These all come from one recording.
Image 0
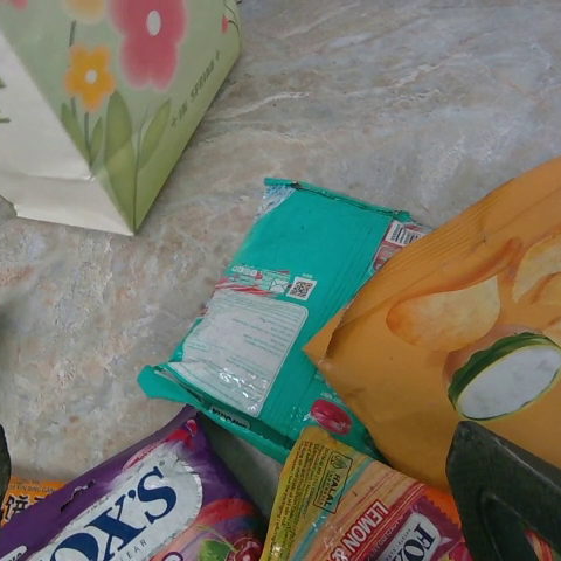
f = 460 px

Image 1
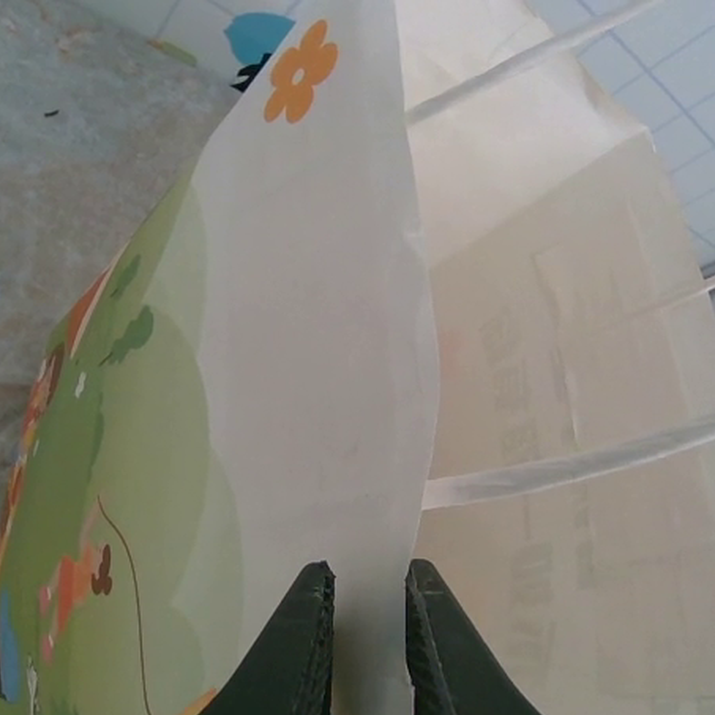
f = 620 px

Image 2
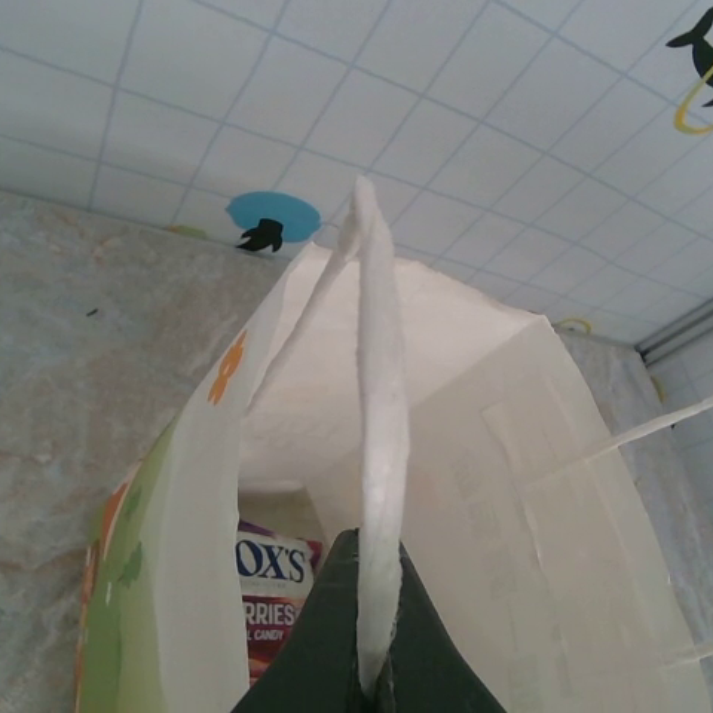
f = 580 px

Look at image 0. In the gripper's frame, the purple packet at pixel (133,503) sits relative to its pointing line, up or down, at 0.091 m down.
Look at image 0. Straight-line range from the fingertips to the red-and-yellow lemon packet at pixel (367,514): 0.091 m.
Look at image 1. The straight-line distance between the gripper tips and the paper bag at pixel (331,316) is 0.051 m.
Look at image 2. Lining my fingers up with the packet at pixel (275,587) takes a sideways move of 0.048 m to the left.
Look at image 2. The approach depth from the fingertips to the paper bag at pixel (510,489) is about 0.131 m.
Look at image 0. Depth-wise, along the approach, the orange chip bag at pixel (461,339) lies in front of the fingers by 0.083 m.
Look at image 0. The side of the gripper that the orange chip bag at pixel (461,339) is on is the right.
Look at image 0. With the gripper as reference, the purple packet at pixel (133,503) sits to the left.
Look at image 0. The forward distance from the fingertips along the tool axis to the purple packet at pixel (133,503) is 0.058 m.
